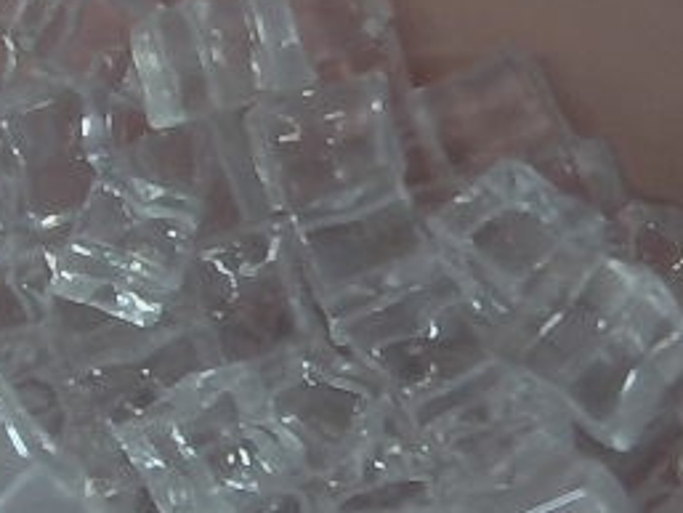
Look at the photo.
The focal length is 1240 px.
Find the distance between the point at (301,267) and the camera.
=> 21.3 cm.
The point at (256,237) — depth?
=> 21.4 cm.
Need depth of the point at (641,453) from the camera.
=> 19.3 cm.
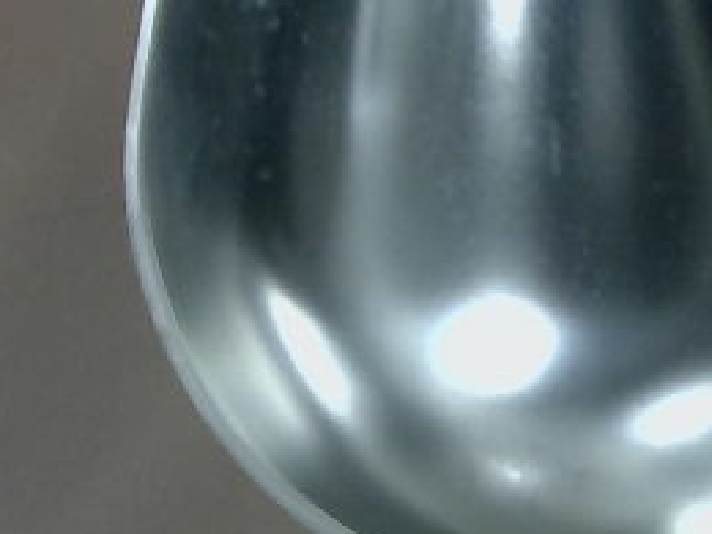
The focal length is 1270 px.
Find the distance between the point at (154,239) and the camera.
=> 13.2 cm.
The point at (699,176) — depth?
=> 13.2 cm.
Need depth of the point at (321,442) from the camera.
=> 12.7 cm.
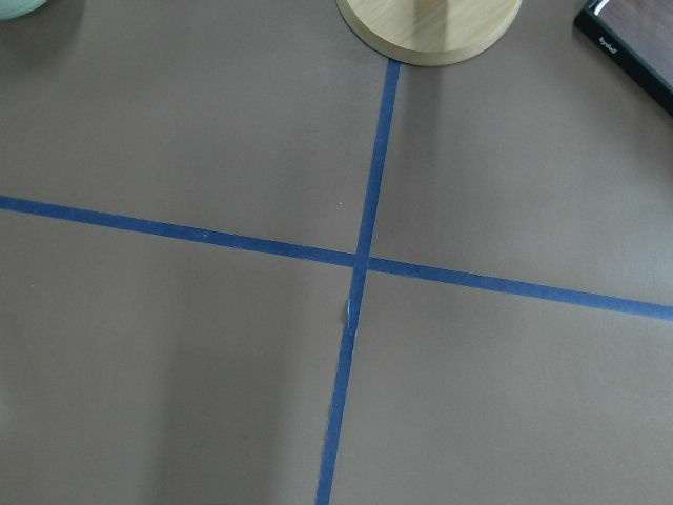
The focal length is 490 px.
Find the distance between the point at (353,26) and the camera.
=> 37.6 cm.
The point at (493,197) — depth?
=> 37.2 cm.
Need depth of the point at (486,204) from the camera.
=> 37.2 cm.
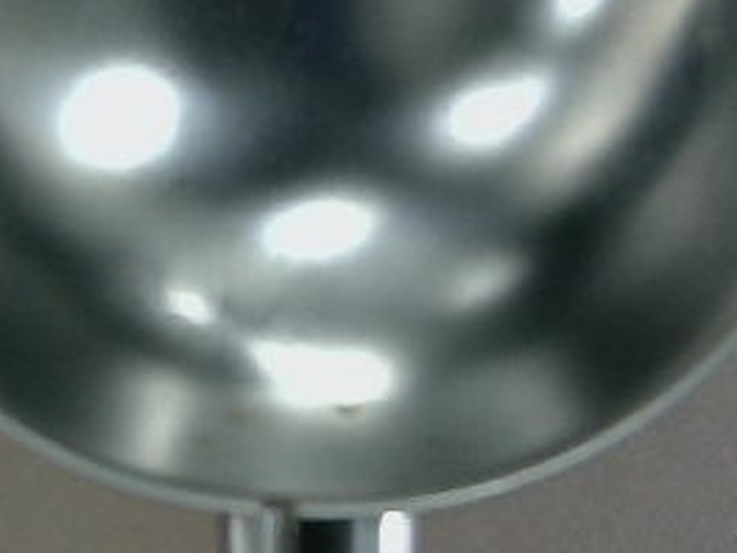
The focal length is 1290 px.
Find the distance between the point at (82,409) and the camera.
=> 11.6 cm.
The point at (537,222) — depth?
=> 13.0 cm.
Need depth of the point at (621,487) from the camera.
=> 28.0 cm.
